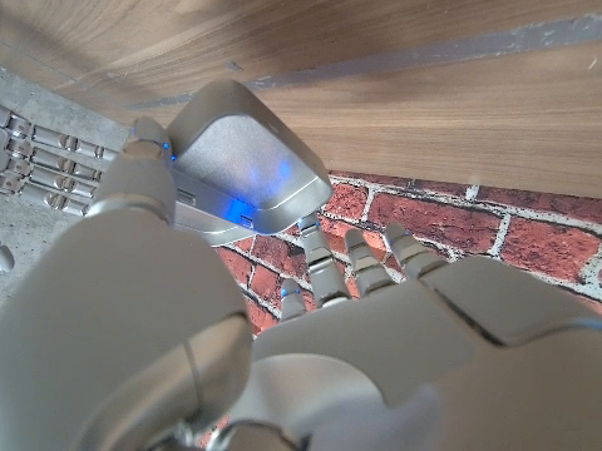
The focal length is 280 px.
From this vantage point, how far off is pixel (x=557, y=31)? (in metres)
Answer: 0.158 metres
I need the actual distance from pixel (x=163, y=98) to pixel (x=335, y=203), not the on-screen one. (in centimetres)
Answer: 33.4 centimetres
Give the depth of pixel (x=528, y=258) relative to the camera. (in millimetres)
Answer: 354 millimetres
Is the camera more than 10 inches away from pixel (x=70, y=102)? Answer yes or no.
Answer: yes
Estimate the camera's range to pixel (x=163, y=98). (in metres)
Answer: 0.451 metres
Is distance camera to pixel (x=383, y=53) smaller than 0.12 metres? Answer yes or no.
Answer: no
